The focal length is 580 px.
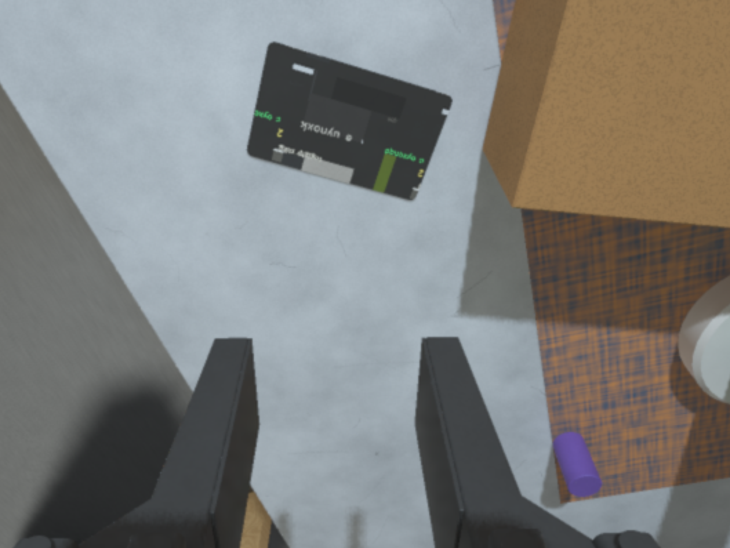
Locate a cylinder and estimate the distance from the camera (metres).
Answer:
[577, 464], 0.358 metres

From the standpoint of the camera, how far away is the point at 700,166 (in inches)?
8.46

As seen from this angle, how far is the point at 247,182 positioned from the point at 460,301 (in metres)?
0.132

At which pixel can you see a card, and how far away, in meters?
(345, 122), 0.272 meters

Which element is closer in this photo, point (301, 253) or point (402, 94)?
point (402, 94)

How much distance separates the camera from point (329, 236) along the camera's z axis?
0.305 meters

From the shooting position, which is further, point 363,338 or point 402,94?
point 363,338

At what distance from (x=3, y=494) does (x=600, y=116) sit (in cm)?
171.3

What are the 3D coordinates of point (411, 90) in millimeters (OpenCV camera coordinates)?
(21, -83, 265)

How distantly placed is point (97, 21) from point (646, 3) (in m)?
0.214

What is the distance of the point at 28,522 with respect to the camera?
151.0 cm

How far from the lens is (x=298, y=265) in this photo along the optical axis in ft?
1.029

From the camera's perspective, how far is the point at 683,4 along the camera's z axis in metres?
0.187

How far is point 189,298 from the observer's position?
0.324m

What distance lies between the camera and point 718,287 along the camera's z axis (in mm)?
318

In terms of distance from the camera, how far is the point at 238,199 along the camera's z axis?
0.961ft

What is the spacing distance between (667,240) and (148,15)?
272mm

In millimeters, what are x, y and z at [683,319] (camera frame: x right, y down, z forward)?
(179, 26, 333)

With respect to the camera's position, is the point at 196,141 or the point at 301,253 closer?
the point at 196,141
